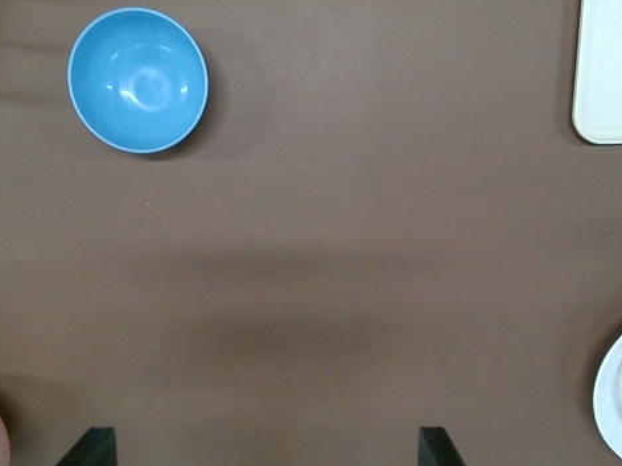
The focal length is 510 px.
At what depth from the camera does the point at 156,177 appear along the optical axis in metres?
0.562

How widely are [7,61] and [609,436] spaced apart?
795mm

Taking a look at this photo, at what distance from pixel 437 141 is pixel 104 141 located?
1.142 ft

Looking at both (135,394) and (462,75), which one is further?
(135,394)

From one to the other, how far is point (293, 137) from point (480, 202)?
21.9cm

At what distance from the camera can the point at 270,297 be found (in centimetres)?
59.0

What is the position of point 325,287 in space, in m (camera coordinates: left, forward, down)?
(-0.016, 0.589, 0.062)

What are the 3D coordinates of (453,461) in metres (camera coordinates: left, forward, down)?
(-0.035, 0.125, 0.057)

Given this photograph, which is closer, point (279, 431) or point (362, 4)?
point (362, 4)

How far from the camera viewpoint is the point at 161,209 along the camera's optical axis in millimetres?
568

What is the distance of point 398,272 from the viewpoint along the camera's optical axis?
0.588 meters

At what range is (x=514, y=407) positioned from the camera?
0.623m

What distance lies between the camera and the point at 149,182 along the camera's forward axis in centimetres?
56.2

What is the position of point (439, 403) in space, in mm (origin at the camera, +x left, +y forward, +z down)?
(-156, 619, 207)

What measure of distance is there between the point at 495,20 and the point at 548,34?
5.9 centimetres

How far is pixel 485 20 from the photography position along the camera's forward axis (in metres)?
0.541

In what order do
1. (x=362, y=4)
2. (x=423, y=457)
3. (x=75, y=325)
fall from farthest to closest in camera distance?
(x=75, y=325) → (x=362, y=4) → (x=423, y=457)

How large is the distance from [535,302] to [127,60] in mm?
526

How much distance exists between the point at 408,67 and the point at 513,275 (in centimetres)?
26.2

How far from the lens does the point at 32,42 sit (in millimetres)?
533

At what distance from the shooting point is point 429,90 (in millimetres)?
552

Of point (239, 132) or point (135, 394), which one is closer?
point (239, 132)

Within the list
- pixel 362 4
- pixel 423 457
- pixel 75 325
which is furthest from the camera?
pixel 75 325
